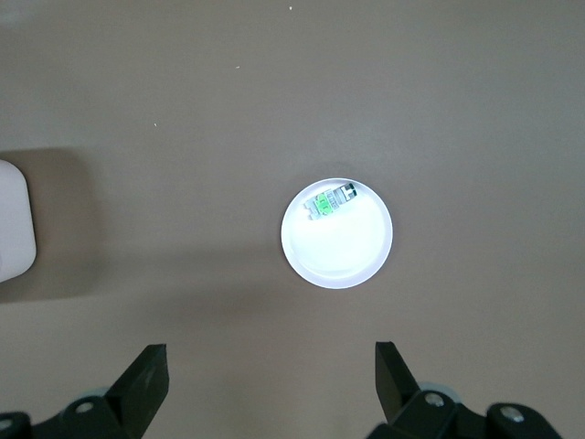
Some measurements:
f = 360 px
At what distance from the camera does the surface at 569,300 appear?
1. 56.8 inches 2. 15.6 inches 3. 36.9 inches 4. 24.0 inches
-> 4.
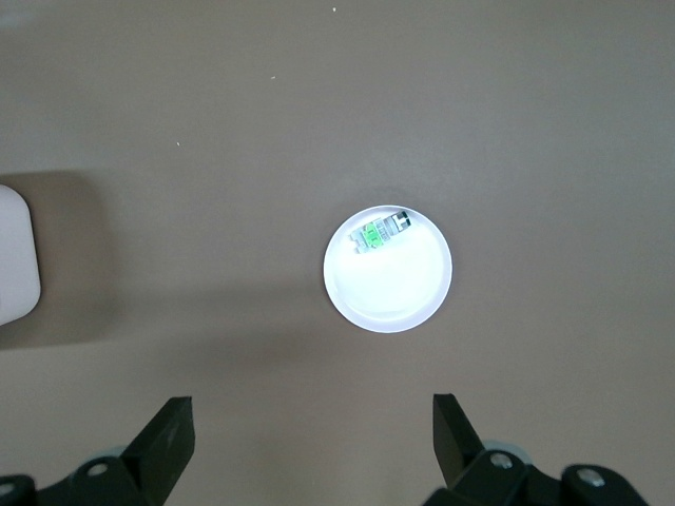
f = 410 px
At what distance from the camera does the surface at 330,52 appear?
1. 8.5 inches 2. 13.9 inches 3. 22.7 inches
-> 3.
